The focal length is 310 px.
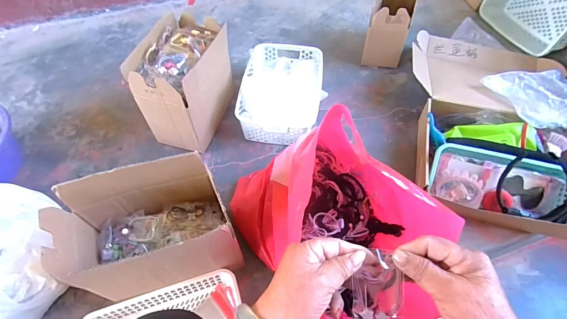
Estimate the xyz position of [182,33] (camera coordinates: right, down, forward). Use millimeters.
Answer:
(-237, -296, 731)

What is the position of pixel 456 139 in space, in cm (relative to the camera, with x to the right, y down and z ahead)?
(39.6, -4.5, 71.5)

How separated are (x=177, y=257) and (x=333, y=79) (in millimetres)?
667

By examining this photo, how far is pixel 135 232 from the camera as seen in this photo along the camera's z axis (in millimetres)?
562

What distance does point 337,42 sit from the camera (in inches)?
40.32

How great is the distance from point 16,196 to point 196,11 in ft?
3.005

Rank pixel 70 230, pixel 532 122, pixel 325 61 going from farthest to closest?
pixel 325 61 → pixel 532 122 → pixel 70 230

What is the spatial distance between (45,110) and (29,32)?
41.9 centimetres

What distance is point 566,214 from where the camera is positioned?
0.600 m

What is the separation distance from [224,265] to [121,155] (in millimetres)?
409

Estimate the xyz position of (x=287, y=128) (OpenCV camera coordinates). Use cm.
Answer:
(1.0, -7.0, 71.7)

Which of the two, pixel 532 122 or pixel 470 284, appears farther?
pixel 532 122

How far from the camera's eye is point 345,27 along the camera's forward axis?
43.02 inches

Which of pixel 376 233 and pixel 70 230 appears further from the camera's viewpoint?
pixel 376 233

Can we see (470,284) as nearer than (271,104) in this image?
Yes

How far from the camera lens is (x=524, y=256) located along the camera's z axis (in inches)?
31.73

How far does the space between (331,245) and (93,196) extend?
0.408m

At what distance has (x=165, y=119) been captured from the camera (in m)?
0.705

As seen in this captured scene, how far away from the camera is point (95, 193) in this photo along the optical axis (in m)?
0.503

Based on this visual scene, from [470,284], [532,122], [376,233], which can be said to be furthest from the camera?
[532,122]

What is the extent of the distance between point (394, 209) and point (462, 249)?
0.287m

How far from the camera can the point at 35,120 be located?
84.5cm

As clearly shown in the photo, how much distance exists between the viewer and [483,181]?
636mm
